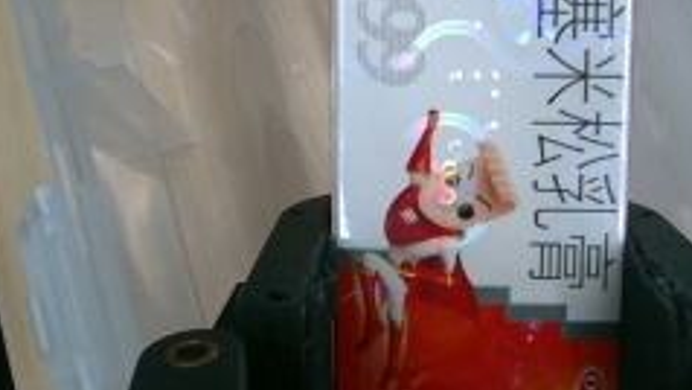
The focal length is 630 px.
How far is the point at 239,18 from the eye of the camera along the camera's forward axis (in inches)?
11.43

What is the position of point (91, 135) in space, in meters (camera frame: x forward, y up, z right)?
(0.282, 0.025, -0.108)

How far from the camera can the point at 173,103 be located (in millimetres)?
285

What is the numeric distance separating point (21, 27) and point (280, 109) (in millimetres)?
117

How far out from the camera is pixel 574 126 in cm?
8.4

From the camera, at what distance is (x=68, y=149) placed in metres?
0.282

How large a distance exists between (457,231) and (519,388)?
0.024 meters

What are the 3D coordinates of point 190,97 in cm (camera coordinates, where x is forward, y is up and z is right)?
(28.5, 4.3, -6.7)

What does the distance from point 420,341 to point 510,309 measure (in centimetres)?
1.3

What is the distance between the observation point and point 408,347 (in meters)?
0.088

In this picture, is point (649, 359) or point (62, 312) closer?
point (649, 359)

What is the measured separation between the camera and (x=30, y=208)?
27.7 cm

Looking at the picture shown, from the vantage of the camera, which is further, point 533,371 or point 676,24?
point 676,24

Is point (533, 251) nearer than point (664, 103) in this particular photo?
Yes

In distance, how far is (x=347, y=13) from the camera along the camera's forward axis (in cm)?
8.7

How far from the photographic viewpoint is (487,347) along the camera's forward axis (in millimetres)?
86

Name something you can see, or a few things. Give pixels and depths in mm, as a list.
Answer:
- carton [478,146]: 86 mm
